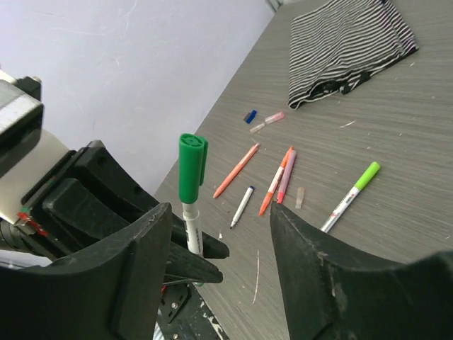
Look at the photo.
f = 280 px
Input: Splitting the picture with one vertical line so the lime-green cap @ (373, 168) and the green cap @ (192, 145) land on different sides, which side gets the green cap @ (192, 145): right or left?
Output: Left
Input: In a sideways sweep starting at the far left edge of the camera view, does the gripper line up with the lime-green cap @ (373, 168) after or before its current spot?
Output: After
